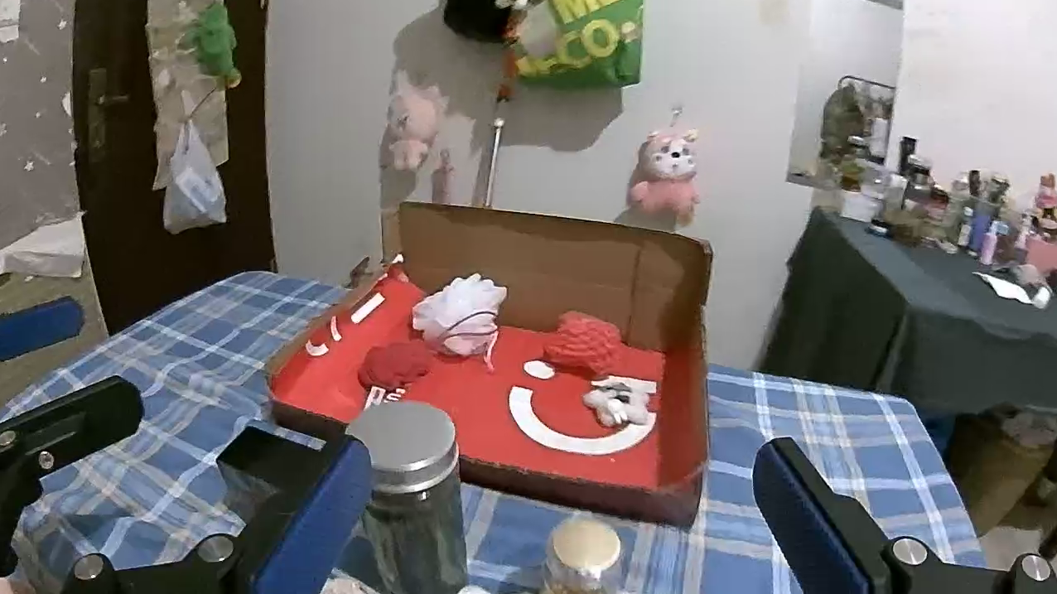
the white puff is the destination; in depth from the camera, the dark jar goes farther
In this shot, the vertical image direction of the dark jar with respect to the cluttered dresser is down.
For the white puff to get to the cluttered dresser, it must be dragged across the image to the right.
toward the dark jar, the camera-relative depth direction for the cluttered dresser: closer
